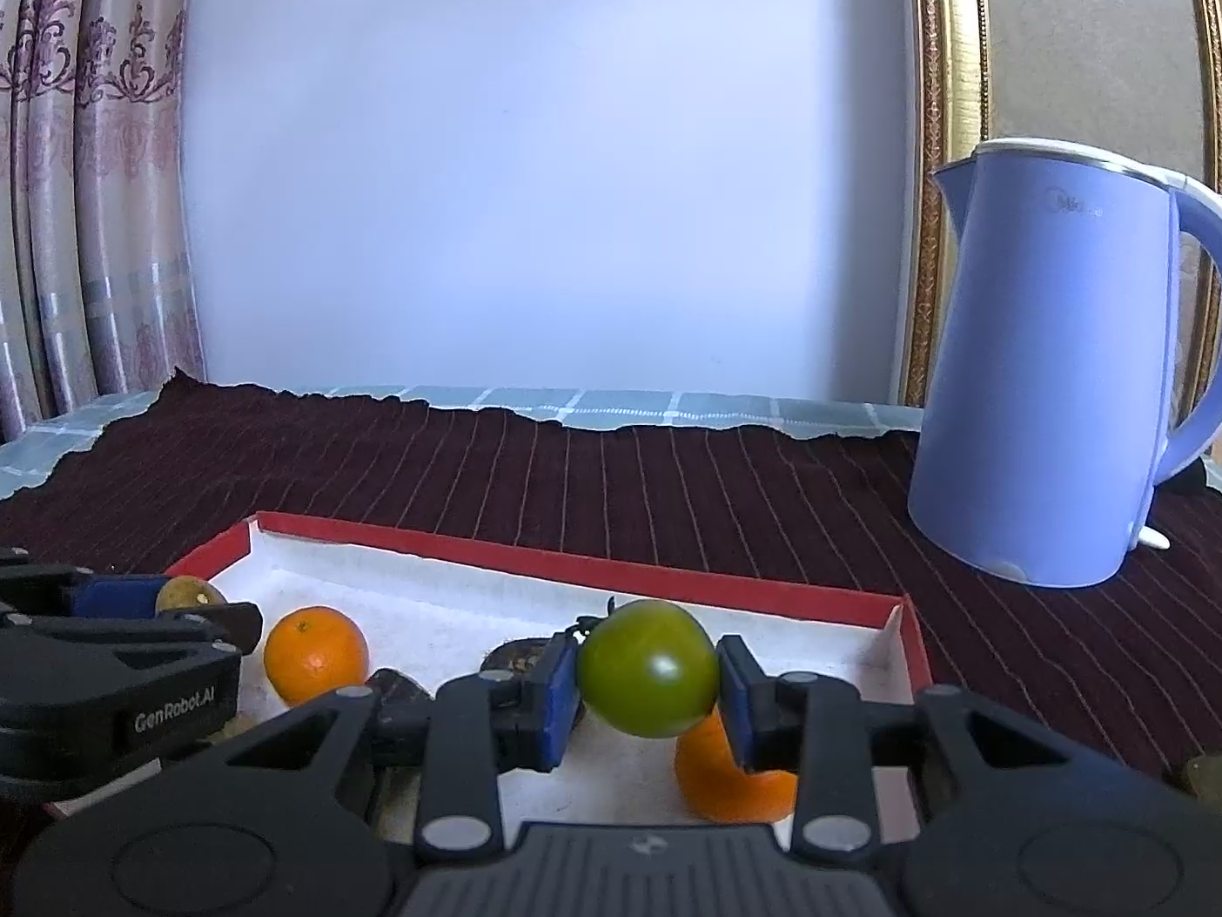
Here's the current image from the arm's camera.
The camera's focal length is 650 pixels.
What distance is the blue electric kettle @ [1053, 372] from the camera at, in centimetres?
around 28 centimetres
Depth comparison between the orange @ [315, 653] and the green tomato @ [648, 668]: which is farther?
the orange
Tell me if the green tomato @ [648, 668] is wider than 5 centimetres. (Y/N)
N
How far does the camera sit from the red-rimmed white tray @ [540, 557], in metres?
around 0.27 metres
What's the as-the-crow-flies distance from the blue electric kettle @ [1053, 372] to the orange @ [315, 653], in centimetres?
around 35 centimetres
